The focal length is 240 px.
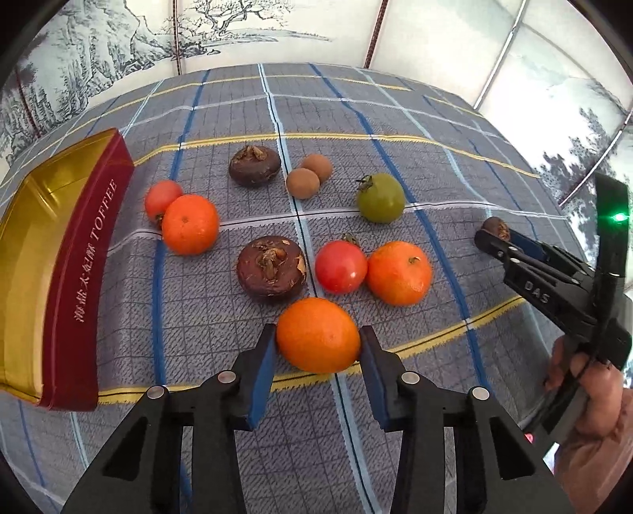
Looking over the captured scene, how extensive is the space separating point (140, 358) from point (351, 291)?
0.132m

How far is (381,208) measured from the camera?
0.163 m

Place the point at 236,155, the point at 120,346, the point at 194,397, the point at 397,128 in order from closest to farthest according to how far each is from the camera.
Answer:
1. the point at 194,397
2. the point at 120,346
3. the point at 236,155
4. the point at 397,128

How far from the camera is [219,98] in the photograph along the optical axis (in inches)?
10.14

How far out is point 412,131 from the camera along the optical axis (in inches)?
10.75

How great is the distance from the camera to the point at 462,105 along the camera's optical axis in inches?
16.84

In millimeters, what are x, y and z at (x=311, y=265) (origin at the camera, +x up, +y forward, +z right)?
(1, 158, -4)

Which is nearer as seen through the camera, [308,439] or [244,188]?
[308,439]

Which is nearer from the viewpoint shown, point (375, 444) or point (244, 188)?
point (375, 444)

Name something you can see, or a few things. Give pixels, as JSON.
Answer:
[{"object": "green light", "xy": [619, 217]}, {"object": "black cable", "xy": [570, 380]}]

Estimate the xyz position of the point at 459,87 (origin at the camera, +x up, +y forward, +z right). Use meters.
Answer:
(0.615, 0.550, 0.486)

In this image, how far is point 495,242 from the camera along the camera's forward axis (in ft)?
0.556

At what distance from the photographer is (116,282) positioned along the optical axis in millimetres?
125

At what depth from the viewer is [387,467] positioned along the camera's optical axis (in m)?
0.104

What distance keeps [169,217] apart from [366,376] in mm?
139

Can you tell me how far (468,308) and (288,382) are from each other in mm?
141

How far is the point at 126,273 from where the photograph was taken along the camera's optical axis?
0.413ft
